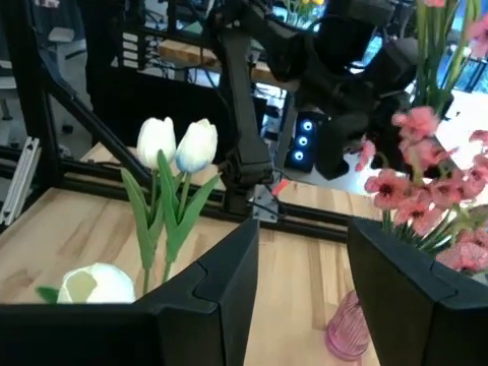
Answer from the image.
Of the pink vase and the tulip stem at (187, 182), the fingers are closer to the tulip stem.
